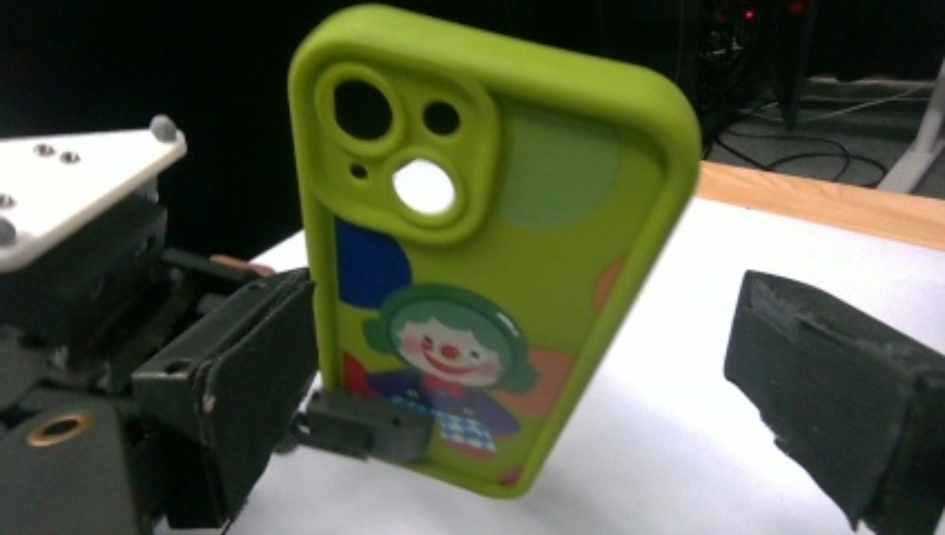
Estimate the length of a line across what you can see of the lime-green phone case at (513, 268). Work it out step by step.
Real span ≈ 7.5 cm
Opposite edges: (304, 219), (631, 296)
Apparent span = √((631 - 304)² + (296 - 219)²) = 336 px
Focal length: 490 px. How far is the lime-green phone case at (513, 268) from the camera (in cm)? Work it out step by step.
Distance from the camera = focal length · real span / apparent span = 490 · 7.5 / 336 = 10.9 cm
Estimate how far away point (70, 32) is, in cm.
73.0
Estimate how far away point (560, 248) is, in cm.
10.0
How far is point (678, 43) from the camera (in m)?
1.389
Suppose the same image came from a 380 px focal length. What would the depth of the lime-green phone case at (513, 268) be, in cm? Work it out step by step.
Distance from the camera = focal length · real span / apparent span = 380 · 7.5 / 336 = 8.5 cm
